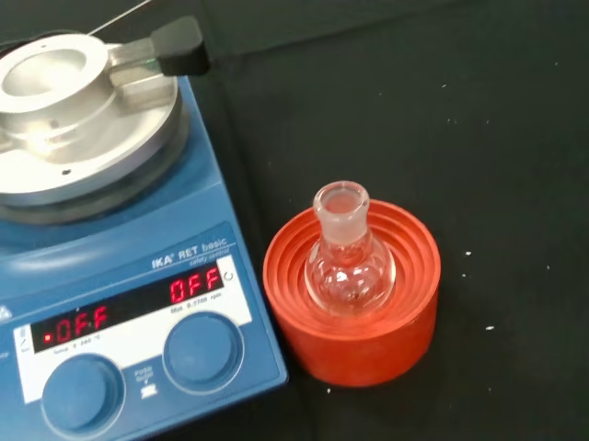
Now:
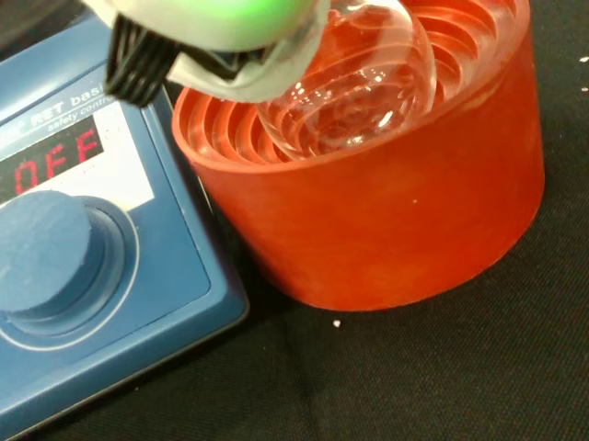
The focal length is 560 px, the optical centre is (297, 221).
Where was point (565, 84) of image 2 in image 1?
[455, 267]
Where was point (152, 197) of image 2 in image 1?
[250, 320]
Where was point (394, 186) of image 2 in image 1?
[370, 349]
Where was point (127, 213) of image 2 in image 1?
[238, 328]
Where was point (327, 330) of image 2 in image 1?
[323, 393]
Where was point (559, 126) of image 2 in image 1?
[446, 296]
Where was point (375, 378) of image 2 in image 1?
[345, 422]
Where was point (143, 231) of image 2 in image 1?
[245, 338]
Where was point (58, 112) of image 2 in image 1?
[195, 253]
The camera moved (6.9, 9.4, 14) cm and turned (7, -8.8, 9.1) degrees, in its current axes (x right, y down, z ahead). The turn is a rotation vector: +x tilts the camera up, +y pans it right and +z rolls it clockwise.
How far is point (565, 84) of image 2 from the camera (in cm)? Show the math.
Same point in image 1: (455, 267)
Lens distortion: small
Without the rotation = (455, 267) rotated by (-7, 8.8, -9.1) degrees = (567, 307)
Parallax in y = 307 − 84 = 223 px
Pixels from centre = 307 − 221 = 86 px
Depth = (focal length × move down − pixels from centre × move ahead) ÷ parallax = (560 × 9.4 − 86 × 14) ÷ 223 = (5264 − 1204) ÷ 223 = 4060 ÷ 223 = 18.2 cm
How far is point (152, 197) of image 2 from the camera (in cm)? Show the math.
Same point in image 1: (250, 320)
Lens distortion: small
Without the rotation = (250, 320) rotated by (-7, 8.8, -9.1) degrees = (358, 392)
Parallax in x = 358 − 152 = 206 px
Pixels from centre = 358 − 297 = 61 px
Depth = (focal length × move right − pixels from centre × move ahead) ÷ parallax = (560 × 6.9 − 61 × 14) ÷ 206 = (3864 − 854) ÷ 206 = 3010 ÷ 206 = 14.6 cm
